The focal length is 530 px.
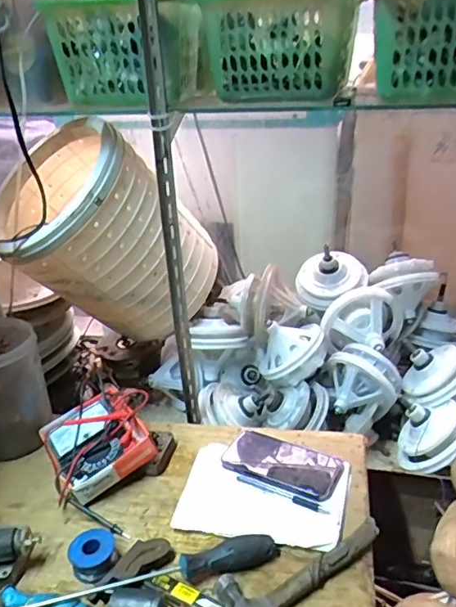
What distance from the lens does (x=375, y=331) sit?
100.8cm

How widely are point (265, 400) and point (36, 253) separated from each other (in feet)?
1.549

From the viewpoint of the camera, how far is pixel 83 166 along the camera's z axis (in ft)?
3.352

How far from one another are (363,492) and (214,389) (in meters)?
0.381

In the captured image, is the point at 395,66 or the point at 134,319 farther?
the point at 134,319

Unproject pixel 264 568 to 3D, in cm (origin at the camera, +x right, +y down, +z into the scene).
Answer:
(4.4, 31.4, 60.5)

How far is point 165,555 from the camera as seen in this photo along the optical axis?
62.1 centimetres

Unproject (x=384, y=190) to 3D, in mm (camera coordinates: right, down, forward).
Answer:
(375, -270, 1266)

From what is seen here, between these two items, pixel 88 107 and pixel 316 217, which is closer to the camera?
pixel 88 107

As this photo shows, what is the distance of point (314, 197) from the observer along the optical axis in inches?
51.42

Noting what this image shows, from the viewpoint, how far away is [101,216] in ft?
2.708

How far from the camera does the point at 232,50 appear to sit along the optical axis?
2.283ft

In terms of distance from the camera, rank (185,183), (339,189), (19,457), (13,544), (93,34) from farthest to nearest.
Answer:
1. (339,189)
2. (185,183)
3. (19,457)
4. (93,34)
5. (13,544)

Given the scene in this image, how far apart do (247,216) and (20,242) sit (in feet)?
2.305

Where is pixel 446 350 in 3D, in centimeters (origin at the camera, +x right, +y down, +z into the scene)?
(41.4, 8.9, 98.0)

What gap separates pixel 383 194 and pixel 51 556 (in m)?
1.038

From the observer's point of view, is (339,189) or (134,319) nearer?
(134,319)

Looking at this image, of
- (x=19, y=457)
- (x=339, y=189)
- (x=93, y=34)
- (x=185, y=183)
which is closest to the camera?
(x=93, y=34)

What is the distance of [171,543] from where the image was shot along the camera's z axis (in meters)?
0.647

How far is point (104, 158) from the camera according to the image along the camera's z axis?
0.833m

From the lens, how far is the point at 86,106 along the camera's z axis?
77.5 cm

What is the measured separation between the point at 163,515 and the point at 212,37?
2.060 feet

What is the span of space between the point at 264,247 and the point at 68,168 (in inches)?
22.83
